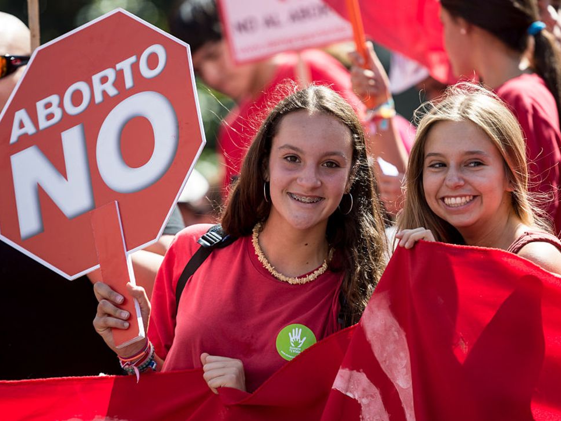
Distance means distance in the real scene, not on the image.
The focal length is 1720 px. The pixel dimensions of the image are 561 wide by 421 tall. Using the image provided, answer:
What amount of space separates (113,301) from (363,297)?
0.73 meters

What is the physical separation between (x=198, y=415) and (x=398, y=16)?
3.64 meters

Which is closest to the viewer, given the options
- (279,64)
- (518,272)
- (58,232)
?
(518,272)

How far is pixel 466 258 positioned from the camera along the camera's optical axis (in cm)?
460

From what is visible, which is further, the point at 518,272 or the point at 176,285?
the point at 176,285

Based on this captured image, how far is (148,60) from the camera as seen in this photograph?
5.17 m

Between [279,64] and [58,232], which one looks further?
[279,64]

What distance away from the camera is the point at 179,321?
17.3 ft

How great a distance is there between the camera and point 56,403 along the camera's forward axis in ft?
17.2

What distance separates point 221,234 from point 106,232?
0.56 m

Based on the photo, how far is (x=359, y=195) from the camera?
5.61 meters

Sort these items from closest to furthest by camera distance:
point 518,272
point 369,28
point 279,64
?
point 518,272 < point 369,28 < point 279,64

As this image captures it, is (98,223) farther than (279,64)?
No

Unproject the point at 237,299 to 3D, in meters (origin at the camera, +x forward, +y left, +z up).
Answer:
(5.20, 0.13, -0.27)

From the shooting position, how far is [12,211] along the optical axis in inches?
214

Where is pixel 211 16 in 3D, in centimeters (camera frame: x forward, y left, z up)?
(1131, 45, 127)

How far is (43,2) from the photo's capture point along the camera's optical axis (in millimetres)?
20116

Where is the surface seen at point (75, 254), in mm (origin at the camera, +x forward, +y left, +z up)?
(5232, 623, -133)

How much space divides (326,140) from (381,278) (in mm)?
709

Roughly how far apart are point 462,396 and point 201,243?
131 centimetres

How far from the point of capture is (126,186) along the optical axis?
5.12 m

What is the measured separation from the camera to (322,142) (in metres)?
5.31

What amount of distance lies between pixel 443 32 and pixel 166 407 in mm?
3405
